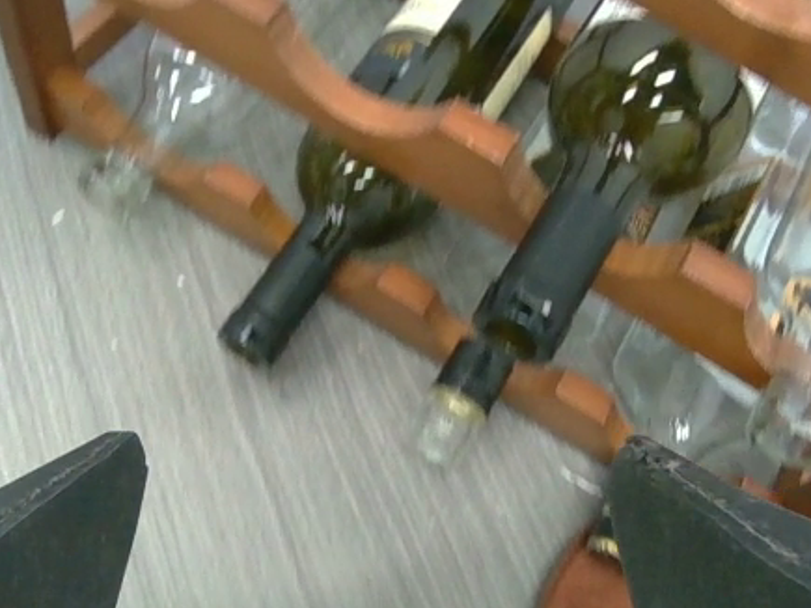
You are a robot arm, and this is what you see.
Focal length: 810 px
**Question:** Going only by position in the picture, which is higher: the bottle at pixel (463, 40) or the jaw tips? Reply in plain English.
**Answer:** In the picture, the bottle at pixel (463, 40) appears higher than the jaw tips.

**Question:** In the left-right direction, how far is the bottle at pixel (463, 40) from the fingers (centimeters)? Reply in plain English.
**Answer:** That's 4.2 cm right.

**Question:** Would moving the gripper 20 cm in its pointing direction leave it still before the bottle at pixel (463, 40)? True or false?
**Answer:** true

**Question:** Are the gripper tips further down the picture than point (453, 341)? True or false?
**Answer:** True.

